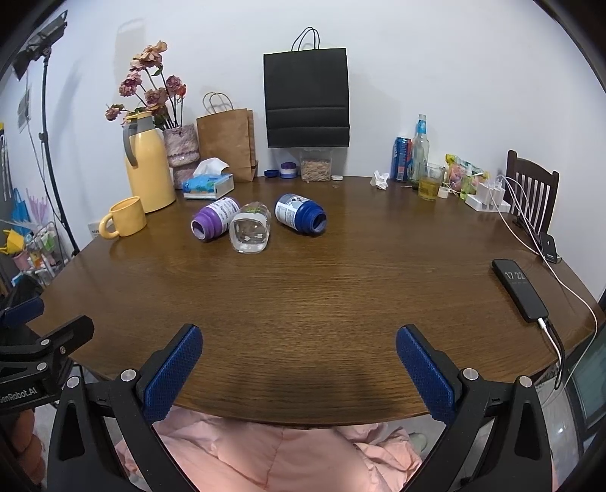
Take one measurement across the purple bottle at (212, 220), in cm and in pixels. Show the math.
Actual size ≈ 10.5 cm
Opposite edges: (196, 237), (234, 199)
Size in the image = √((234 - 196)² + (237 - 199)²) = 54 px
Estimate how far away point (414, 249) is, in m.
0.389
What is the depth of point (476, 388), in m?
0.052
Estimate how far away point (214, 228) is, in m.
0.411
